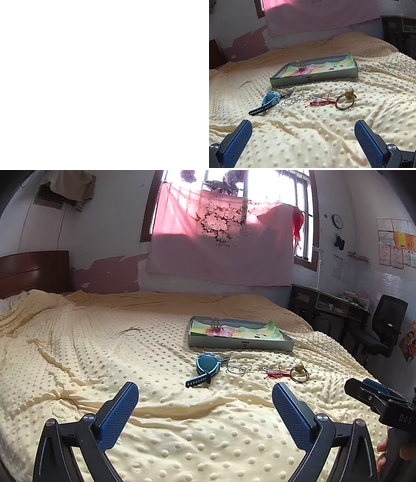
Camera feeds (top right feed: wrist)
As far as I can tell, the blue watch near x=270, y=100 is 38.0 centimeters from the camera.
As far as I can tell, the spot at pixel x=224, y=82 is 71.1 centimeters from the camera.
As far as I can tell, the shallow grey tray near x=315, y=76 is 43.5 centimeters from the camera.
As far as I can tell, the spot at pixel x=398, y=28 is 82.1 centimeters from the camera.
As far as I can tell, the spot at pixel x=380, y=29 is 114.9 centimeters from the camera.
As far as I can tell, the spot at pixel x=212, y=30 is 129.2 centimeters from the camera.
